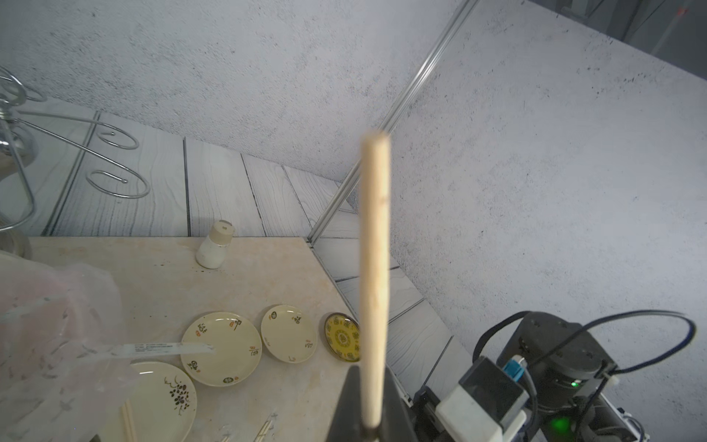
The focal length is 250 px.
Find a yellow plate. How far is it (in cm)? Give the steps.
Pixel: (342, 332)
Edges: (341, 313), (342, 359)
Apparent size = √((342 − 341)² + (359 − 313)²) = 46 px
Physical size ≈ 13.1 cm
Depth = focal length × physical size ÷ apparent size = 250 × 13.1 ÷ 46 = 71.2 cm
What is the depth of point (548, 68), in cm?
60.4
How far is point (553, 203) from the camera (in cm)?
59.7
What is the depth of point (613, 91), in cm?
54.0
